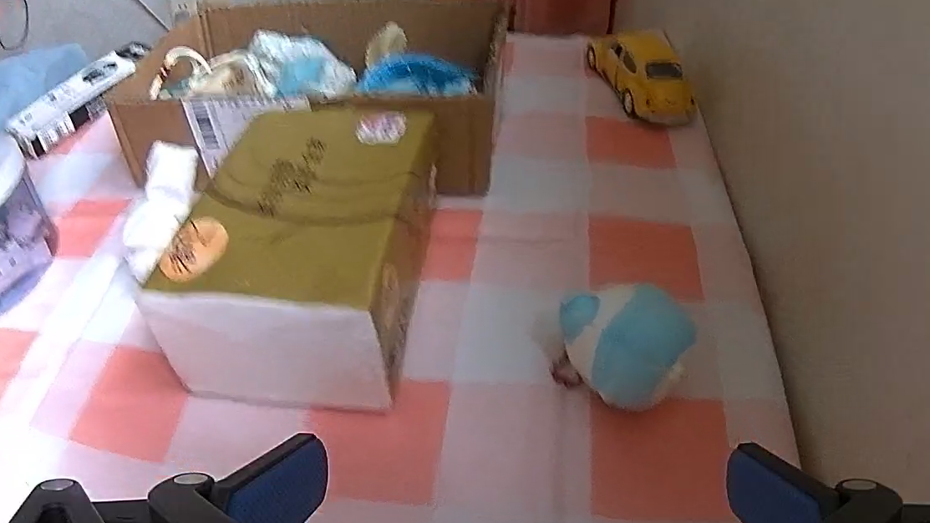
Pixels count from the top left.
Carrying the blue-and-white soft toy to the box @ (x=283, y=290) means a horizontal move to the left in the frame.
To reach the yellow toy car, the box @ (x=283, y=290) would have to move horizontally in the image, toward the right.
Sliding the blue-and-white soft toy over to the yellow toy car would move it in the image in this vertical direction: up.
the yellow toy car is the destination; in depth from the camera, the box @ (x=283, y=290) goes farther
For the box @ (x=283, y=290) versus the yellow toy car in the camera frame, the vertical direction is down.
